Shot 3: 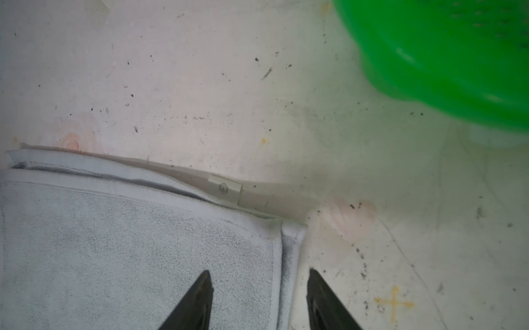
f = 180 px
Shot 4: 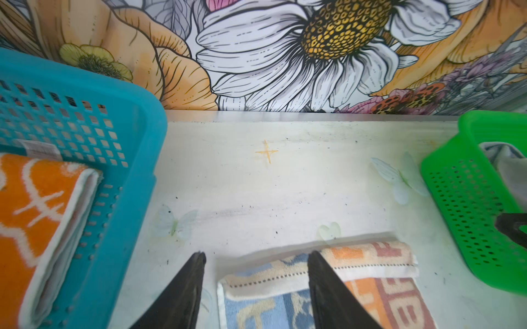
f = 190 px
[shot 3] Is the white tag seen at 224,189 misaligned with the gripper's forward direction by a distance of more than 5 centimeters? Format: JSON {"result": false}
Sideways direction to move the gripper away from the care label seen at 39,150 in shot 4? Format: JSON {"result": "right"}
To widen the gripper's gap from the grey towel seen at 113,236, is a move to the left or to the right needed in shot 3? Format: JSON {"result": "right"}
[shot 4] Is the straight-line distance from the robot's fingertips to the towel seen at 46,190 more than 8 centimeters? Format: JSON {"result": true}
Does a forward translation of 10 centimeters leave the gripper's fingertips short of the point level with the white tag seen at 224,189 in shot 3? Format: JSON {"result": false}
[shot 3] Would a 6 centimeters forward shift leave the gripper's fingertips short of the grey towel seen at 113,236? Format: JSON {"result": true}
